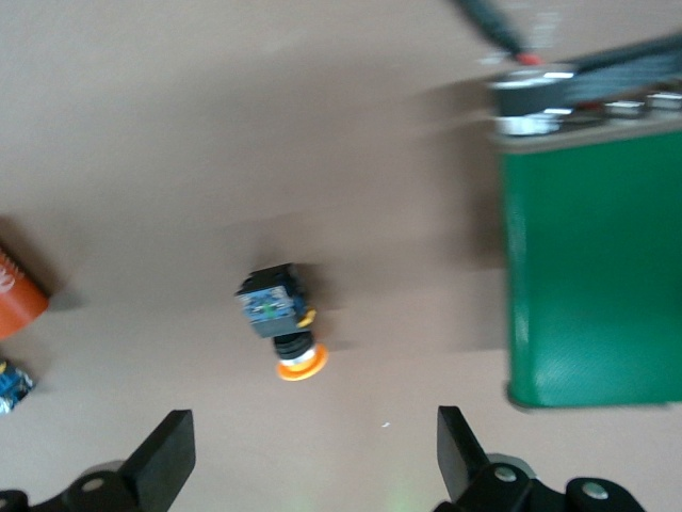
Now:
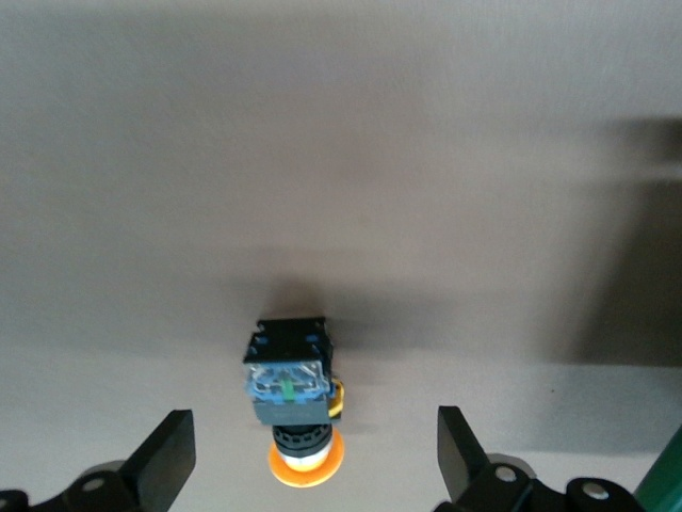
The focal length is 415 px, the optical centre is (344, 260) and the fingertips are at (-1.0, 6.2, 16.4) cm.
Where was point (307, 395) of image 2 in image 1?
[281, 312]
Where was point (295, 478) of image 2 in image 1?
[293, 375]
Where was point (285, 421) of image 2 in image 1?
[273, 333]
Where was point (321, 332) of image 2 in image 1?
[287, 271]
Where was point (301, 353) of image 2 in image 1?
[270, 283]
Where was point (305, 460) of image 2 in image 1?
[296, 361]
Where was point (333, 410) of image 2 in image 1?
[303, 322]
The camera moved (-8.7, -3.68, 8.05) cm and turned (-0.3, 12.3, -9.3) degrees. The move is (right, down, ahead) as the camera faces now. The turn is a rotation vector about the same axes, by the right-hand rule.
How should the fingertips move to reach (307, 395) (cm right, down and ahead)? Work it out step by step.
Same point in image 1: (281, 312)
Lens distortion: small
Without the rotation = (281, 312) rotated by (0.3, -12.3, 9.3) degrees = (178, 294)
Parallax in x = 178 - 307 = -129 px
Pixels from centre = 178 - 344 = -166 px
Depth = (focal length * move right - pixels from centre * move ahead) / parallax = (415 * (-8.7) - (-166) * 8.05) / (-129) = (-3610.5 - (-1336.3)) / (-129) = -2274.2 / (-129) = 17.6 cm
Right of the camera = (x - centre x) * depth / focal length = (307 - 344) * 17.6 / 415 = -1.6 cm
Down from the camera = (y - centre y) * depth / focal length = (395 - 260) * 17.6 / 415 = 5.7 cm
From the fingertips = (right, down, depth) - fingertips = (-1.6, 5.7, 17.6) - (-1.0, 6.2, 16.4) = (-0.6, -0.5, 1.2) cm
Is that point where the fingertips would close? maybe
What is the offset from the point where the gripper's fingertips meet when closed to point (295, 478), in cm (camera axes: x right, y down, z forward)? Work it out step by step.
Same point in image 1: (293, 375)
Lens distortion: small
Without the rotation = (293, 375) rotated by (0.3, -12.3, 9.3) degrees = (180, 361)
Parallax in y = 361 - 478 = -117 px
Pixels from centre = 361 - 260 = 101 px
Depth = (focal length * move down - pixels from centre * move ahead) / parallax = (415 * (-3.68) - 101 * 8.05) / (-117) = (-1527.2 - 813.05) / (-117) = -2340.25 / (-117) = 20.0 cm
Right of the camera = (x - centre x) * depth / focal length = (295 - 344) * 20.0 / 415 = -2.4 cm
Down from the camera = (y - centre y) * depth / focal length = (478 - 260) * 20.0 / 415 = 10.5 cm
From the fingertips = (right, down, depth) - fingertips = (-2.4, 10.5, 20.0) - (-1.0, 6.2, 16.4) = (-1.4, 4.3, 3.6) cm
Is that point where the fingertips would close? no
